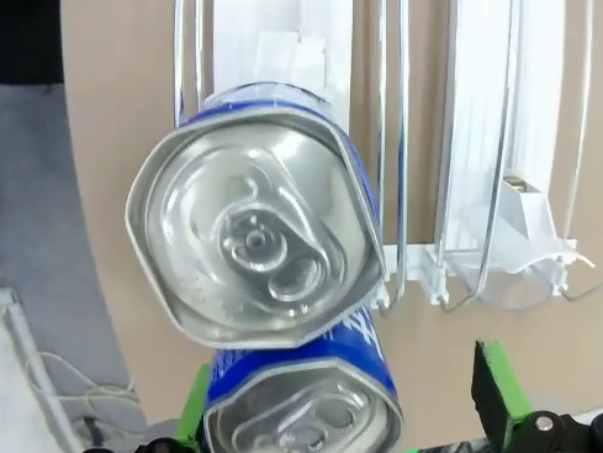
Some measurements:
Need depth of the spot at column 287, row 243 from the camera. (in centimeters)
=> 8.8 cm
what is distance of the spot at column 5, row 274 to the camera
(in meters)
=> 1.234 m
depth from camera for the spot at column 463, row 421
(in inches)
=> 11.7 in
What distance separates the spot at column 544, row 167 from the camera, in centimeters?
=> 22.1 cm
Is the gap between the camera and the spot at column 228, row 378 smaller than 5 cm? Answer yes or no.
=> No
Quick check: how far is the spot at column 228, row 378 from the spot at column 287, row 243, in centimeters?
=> 4.2 cm
